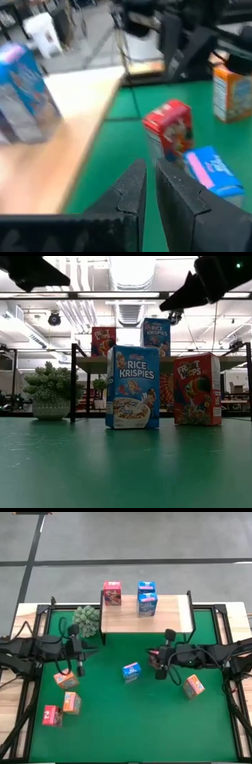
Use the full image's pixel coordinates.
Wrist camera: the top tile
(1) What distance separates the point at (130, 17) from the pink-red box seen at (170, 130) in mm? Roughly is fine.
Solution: 173 mm
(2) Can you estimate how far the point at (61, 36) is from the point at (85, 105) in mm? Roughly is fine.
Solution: 3855 mm
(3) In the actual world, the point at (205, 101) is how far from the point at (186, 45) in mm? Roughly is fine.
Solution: 327 mm
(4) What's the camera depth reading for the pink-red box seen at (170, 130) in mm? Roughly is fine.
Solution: 359 mm
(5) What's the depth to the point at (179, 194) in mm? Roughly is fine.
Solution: 68 mm
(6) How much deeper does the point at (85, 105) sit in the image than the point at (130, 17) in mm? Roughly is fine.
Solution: 94 mm
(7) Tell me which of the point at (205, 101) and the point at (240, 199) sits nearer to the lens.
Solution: the point at (240, 199)
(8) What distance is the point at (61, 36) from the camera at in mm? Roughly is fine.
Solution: 3822 mm
